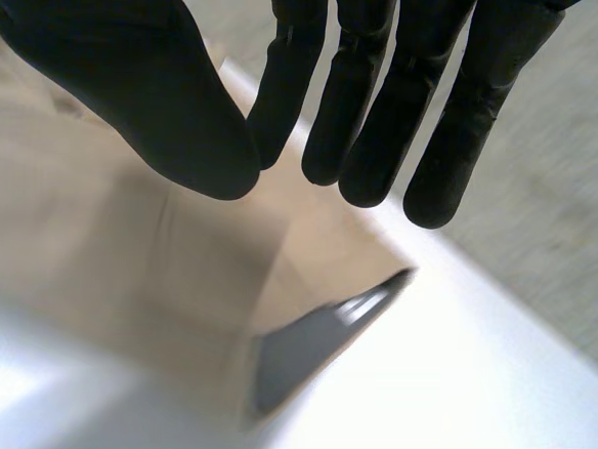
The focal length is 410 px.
<question>Compute the norm of the vector from the spot at pixel (359,59) to the spot at pixel (547,88).
(a) 91.0 cm
(b) 55.3 cm</question>
<answer>(b) 55.3 cm</answer>
<question>which one is more distant the spot at pixel (58,75) or the spot at pixel (563,291)
(a) the spot at pixel (563,291)
(b) the spot at pixel (58,75)</question>
<answer>(a) the spot at pixel (563,291)</answer>
<question>Is the separation between the spot at pixel (412,287) and the camera under 36 cm?
(a) Yes
(b) No</question>
<answer>(b) No</answer>
